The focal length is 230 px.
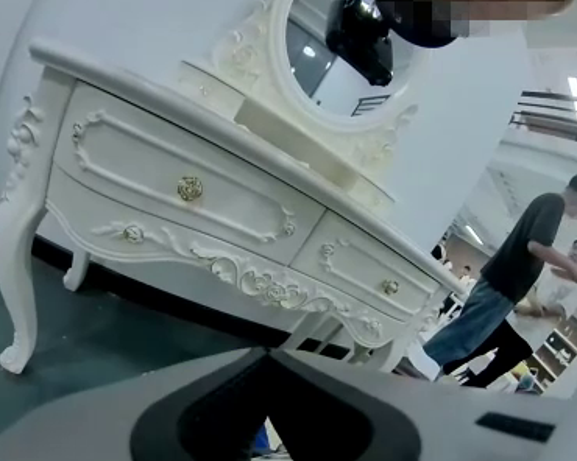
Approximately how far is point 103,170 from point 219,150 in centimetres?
14.5

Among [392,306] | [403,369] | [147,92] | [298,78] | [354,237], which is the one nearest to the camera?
[147,92]

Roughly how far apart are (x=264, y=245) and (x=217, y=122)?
0.626 ft

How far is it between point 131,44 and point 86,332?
892 millimetres

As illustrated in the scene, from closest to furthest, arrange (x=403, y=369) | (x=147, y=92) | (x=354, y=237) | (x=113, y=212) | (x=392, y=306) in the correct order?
(x=147, y=92)
(x=113, y=212)
(x=354, y=237)
(x=392, y=306)
(x=403, y=369)

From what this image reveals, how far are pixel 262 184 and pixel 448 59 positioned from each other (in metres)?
0.93

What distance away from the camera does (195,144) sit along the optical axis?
25.9 centimetres

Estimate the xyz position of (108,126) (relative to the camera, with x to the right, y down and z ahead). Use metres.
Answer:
(-0.204, -0.122, 0.214)

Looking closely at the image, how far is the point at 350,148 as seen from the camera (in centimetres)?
72.4

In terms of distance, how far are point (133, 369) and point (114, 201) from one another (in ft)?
2.12

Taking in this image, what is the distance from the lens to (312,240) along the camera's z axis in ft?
1.26

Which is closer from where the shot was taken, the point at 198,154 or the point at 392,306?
the point at 198,154

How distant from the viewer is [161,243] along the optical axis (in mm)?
299

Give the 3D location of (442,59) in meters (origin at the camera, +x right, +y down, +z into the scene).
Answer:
(0.567, -0.614, 0.678)

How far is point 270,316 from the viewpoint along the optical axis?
39.60 inches

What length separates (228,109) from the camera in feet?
1.63

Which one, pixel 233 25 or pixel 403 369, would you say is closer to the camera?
pixel 233 25

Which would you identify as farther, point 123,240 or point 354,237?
point 354,237

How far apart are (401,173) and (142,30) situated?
37.03 inches

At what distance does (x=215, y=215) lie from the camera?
12.33 inches

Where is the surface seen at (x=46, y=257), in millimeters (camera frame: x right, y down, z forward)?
(-926, 102, 634)

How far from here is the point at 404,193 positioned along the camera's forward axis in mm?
860

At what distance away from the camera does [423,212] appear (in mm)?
932
